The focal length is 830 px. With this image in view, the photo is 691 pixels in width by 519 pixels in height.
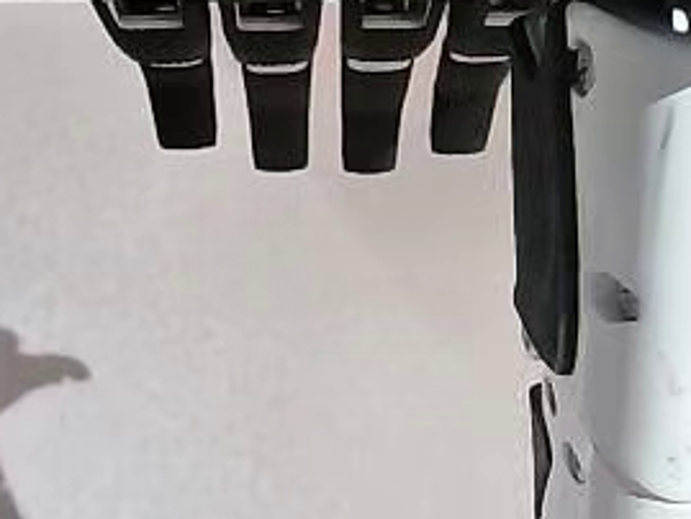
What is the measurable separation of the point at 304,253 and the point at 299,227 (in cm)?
2.5

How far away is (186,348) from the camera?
673 mm

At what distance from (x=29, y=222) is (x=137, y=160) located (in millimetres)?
106

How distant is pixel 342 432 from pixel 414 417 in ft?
0.257

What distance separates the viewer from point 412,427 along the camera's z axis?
0.764 m

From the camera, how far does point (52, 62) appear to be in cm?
68.1

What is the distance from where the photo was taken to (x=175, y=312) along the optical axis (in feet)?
2.226

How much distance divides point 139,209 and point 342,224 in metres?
0.198

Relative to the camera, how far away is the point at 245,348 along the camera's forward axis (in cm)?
70.1

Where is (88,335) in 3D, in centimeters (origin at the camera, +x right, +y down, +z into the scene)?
(-19.7, 5.7, 63.5)

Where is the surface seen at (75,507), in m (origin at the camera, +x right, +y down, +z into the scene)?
(-0.191, 0.174, 0.595)

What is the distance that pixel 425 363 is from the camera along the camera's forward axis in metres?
0.791

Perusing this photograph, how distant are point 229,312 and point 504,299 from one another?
306mm

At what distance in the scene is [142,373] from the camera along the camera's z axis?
2.130 ft

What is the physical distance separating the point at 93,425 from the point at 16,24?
0.331m

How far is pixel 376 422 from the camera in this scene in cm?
74.5

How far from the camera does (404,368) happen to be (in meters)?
0.777

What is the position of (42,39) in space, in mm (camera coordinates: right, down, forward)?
(-253, -183, 681)
